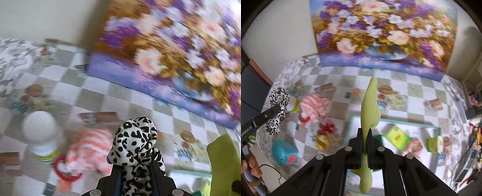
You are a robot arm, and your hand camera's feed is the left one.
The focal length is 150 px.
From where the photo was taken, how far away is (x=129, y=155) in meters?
0.103

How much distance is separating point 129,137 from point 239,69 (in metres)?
0.466

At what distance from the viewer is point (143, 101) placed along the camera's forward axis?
421 millimetres

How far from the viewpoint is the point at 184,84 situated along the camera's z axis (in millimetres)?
417

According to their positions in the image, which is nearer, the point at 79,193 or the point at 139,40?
the point at 79,193

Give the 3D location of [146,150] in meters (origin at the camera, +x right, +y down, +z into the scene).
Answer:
(0.020, 0.039, 0.106)

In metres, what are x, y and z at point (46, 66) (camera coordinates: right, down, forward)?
(-0.223, -0.103, 0.407)

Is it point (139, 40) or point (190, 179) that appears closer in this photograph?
point (190, 179)

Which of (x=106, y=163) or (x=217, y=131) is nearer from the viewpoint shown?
(x=106, y=163)

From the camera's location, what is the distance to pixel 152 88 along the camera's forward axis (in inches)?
17.01

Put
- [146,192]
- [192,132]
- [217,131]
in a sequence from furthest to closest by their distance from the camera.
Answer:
[217,131]
[192,132]
[146,192]

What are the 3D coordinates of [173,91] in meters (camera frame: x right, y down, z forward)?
(0.157, -0.023, 0.431)

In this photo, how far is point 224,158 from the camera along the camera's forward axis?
7.53 inches

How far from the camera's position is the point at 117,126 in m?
0.344

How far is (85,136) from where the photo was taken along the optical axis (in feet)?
0.836

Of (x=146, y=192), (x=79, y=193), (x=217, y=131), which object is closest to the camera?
(x=146, y=192)

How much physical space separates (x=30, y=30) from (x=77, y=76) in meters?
0.298

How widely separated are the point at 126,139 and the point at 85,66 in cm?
38.3

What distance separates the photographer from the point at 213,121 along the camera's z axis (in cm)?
47.1

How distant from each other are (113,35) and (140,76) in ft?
0.448

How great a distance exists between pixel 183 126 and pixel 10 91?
496mm

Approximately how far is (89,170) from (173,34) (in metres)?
0.374

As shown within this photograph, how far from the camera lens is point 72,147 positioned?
0.850ft
